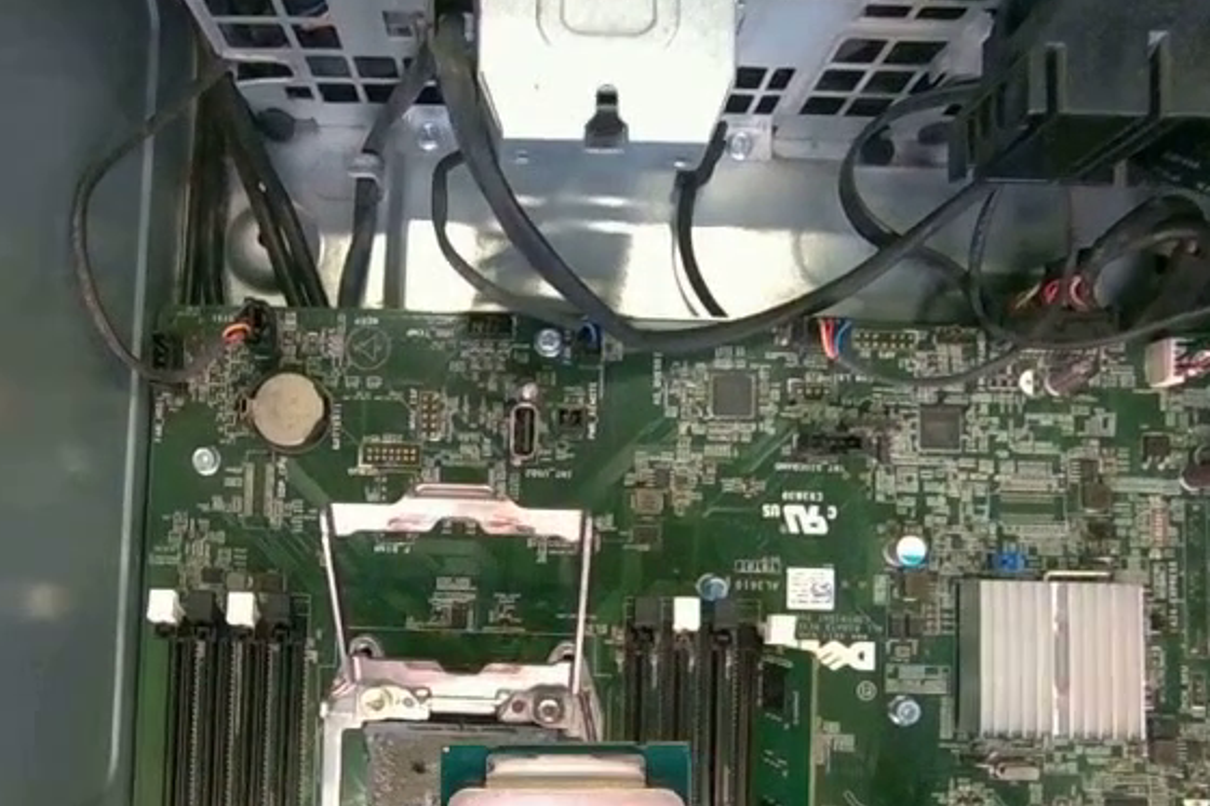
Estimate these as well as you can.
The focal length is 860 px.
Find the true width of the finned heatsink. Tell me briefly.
Roughly 1.8 inches.

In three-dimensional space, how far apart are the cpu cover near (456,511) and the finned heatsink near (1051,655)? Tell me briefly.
Roughly 6.3 inches.

